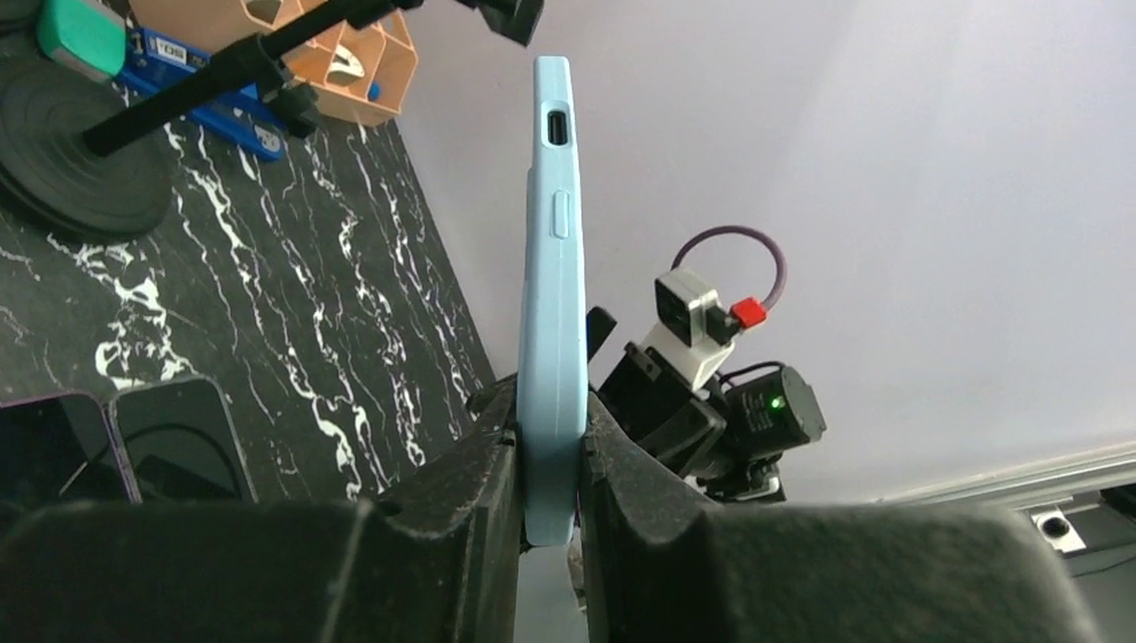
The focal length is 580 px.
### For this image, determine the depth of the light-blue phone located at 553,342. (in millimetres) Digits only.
120

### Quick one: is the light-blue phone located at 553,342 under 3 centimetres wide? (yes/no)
Yes.

